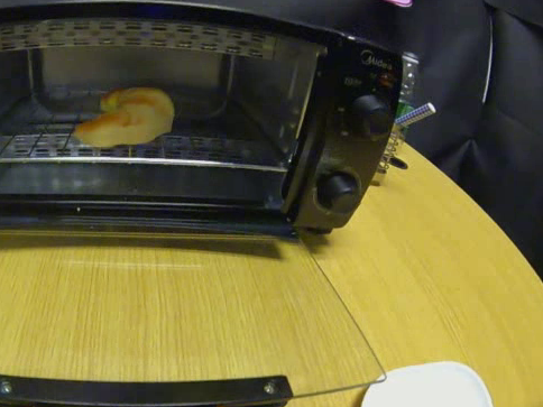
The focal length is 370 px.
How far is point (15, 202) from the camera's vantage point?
212 millimetres

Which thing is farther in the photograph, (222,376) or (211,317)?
(211,317)

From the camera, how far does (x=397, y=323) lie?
10.13 inches

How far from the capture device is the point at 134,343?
18.1cm

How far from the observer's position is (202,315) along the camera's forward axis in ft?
0.70

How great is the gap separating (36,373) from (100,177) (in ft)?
0.56

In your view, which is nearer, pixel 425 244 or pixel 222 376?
pixel 222 376

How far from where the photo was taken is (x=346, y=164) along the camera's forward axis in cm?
25.9

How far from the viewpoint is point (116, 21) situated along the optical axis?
0.533 feet

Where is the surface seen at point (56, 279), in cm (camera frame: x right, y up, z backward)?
(-14.2, -5.7, -20.2)

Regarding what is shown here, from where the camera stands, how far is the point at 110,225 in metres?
0.23

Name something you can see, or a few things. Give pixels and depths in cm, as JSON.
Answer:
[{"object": "door handle", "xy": [137, 391], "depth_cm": 12.8}]

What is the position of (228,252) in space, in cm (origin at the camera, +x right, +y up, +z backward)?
(-3.3, -4.3, -27.1)

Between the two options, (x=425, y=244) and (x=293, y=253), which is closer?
(x=293, y=253)

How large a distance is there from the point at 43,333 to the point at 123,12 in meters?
0.22

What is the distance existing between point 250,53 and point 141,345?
216mm

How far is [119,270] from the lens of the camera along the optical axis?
0.741 ft

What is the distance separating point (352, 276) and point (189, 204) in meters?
0.15
